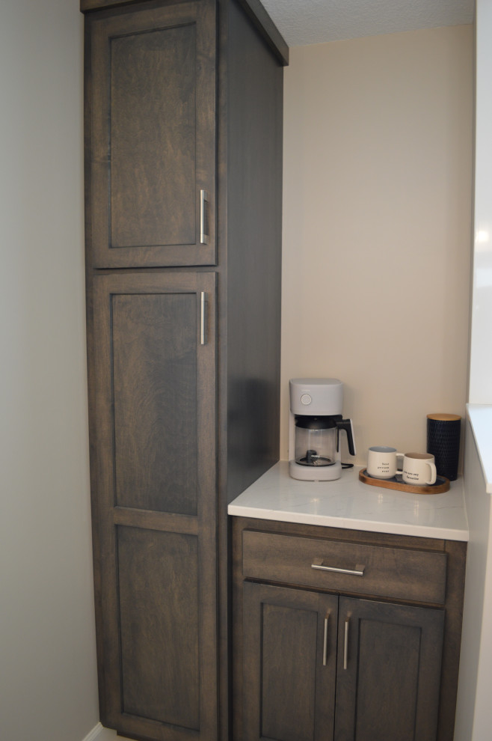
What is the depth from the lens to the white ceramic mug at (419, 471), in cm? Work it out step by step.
Opposite edges: (401, 470), (436, 470)
Real size across the line of sight ≈ 11.0 cm
Apparent size = 436 - 401 = 35 px
Focal length ≈ 570 px
Depth = focal length · real size / apparent size = 570 · 11.0 / 35 = 179.1 cm
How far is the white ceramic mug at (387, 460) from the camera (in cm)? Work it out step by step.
Opposite edges: (367, 456), (403, 456)
Real size across the line of sight ≈ 11.9 cm
Apparent size = 403 - 367 = 36 px
Depth = focal length · real size / apparent size = 570 · 11.9 / 36 = 188.4 cm
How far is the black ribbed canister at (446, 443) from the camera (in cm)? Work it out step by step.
Opposite edges: (444, 413), (441, 477)
Real size across the line of sight ≈ 21.1 cm
Apparent size = √((444 - 441)² + (477 - 413)²) = 64 px
Depth = focal length · real size / apparent size = 570 · 21.1 / 64 = 187.9 cm
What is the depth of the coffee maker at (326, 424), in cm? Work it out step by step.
Opposite edges: (322, 378), (322, 481)
Real size across the line of sight ≈ 35.1 cm
Apparent size = 481 - 378 = 103 px
Depth = focal length · real size / apparent size = 570 · 35.1 / 103 = 194.2 cm
